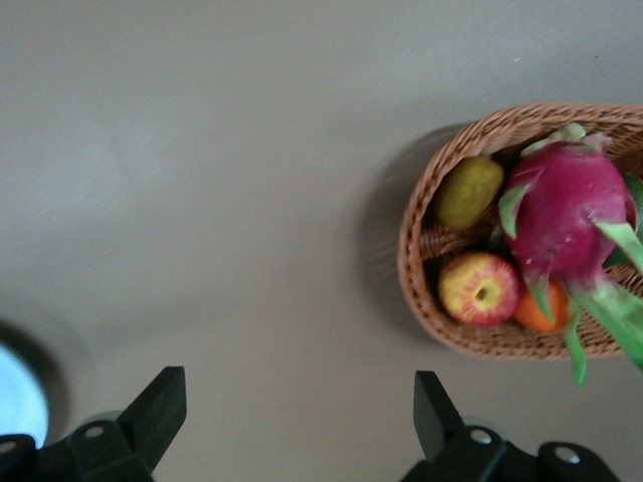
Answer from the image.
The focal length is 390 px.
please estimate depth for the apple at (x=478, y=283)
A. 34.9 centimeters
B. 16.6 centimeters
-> A
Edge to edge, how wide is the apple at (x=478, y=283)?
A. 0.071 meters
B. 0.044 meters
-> A
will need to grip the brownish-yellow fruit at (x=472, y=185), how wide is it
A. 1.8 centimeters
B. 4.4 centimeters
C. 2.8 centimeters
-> B
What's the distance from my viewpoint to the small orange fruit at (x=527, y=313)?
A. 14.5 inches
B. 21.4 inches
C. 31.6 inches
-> A
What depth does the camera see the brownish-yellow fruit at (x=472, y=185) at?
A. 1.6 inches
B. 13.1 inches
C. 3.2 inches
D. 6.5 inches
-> B
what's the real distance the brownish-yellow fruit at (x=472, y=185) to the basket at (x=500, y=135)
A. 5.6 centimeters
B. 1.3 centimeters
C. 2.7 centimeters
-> A
